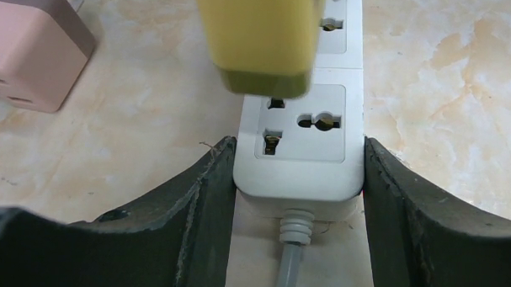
**Question:** Please estimate the fingertips' distance from the white power strip located at x=300, y=140.
**Answer:** around 0.5 inches

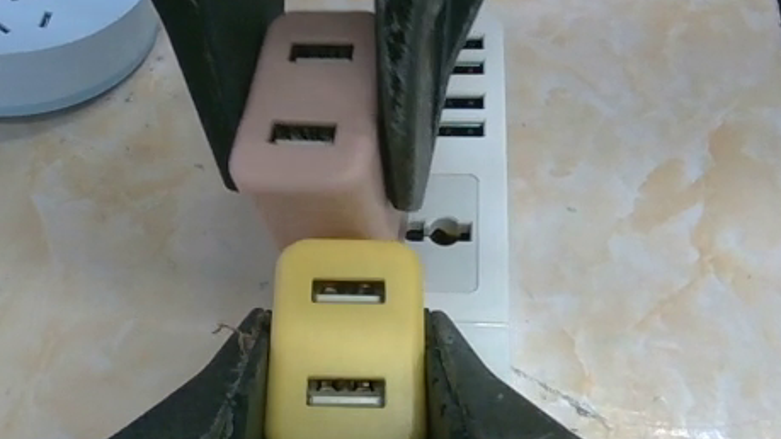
**Question:** Please estimate the fingertips' distance from the plug located at x=349, y=334.
**Answer:** around 1.2 inches

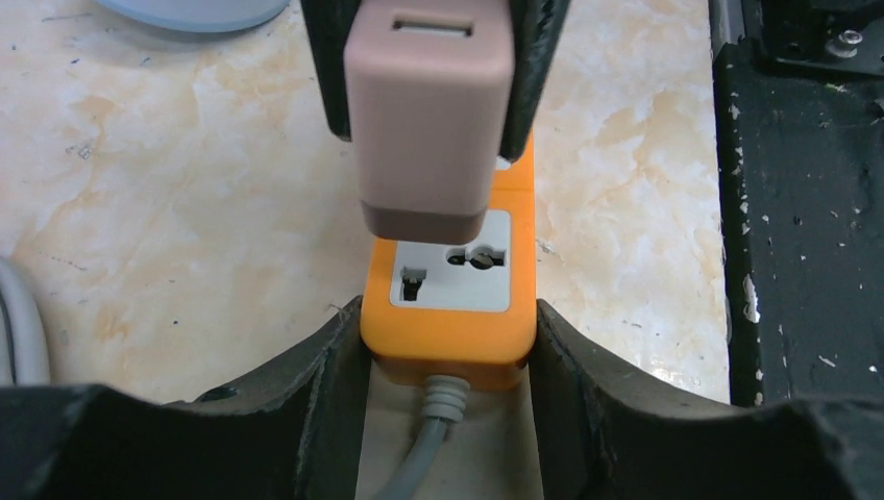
**Question:** Please estimate the fingertips' distance from the orange socket strip.
**Answer:** around 1.2 inches

